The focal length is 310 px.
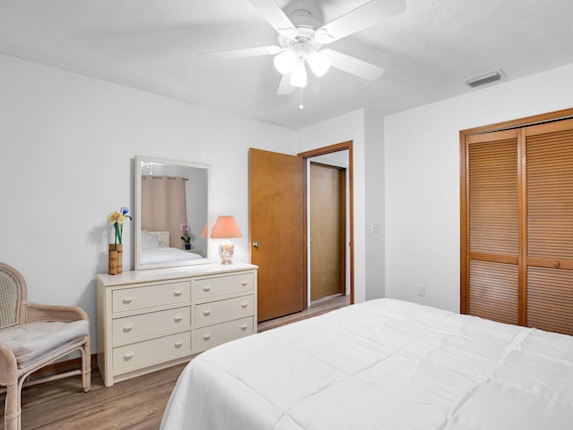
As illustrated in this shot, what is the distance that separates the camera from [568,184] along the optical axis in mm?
2394

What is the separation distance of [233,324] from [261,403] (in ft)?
6.61

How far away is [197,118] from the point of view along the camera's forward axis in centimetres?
336

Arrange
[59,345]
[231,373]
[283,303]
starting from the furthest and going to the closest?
1. [283,303]
2. [59,345]
3. [231,373]

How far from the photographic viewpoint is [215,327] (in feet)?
9.44

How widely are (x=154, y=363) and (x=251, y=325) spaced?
36.6 inches

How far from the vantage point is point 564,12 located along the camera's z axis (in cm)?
178

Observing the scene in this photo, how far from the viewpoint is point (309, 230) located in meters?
4.46

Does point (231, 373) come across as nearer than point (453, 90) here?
Yes

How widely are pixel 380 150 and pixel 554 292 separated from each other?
2.10 meters

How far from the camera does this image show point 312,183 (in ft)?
15.4

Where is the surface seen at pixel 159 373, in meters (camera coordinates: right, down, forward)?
(-1.03, 1.29, 2.56)

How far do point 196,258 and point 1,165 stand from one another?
1704 mm

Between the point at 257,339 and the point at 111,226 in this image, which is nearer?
the point at 257,339

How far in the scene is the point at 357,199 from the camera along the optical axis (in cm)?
345

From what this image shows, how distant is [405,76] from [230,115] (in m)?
1.93

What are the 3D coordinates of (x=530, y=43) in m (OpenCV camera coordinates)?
(1.71, -1.20, 2.12)

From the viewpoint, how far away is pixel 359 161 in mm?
3427

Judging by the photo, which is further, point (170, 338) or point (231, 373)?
point (170, 338)

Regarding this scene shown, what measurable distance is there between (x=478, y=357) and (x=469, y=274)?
73.2 inches

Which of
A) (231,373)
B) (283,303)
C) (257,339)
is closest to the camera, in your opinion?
(231,373)

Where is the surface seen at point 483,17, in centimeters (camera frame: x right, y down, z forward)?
(120, -120, 184)

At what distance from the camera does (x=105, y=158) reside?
2.81 m
